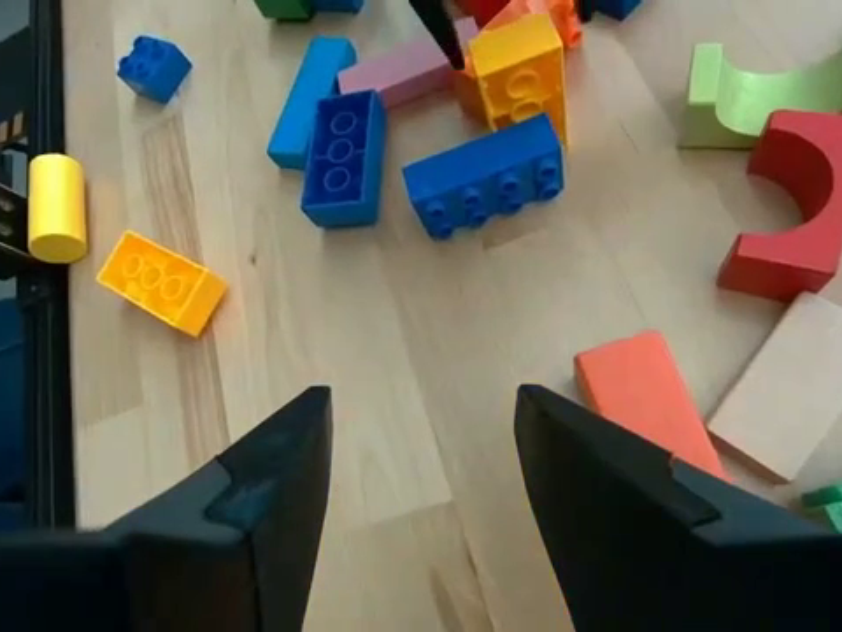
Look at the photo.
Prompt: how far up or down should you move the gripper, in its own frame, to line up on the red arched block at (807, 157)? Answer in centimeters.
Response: It's 3.9 cm up in the gripper's frame.

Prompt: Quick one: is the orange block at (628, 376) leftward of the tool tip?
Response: no

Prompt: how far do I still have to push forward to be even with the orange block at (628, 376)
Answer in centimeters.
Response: Around 7.7 cm to go.

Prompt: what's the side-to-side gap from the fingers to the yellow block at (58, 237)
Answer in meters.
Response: Looks like 0.196 m to the left.

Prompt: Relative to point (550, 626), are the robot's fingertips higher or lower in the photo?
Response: In the photo, the robot's fingertips appear higher than point (550, 626).

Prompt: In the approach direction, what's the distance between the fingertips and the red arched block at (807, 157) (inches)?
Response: Approx. 4.5 in.

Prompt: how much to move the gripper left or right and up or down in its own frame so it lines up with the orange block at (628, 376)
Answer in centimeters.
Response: Go 7.2 cm to the right and 3.0 cm down.

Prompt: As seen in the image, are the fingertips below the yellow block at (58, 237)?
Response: Yes.

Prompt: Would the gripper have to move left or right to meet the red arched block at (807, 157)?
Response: It's right for the red arched block at (807, 157).

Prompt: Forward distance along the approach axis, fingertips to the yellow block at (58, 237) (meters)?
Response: 0.221 m.

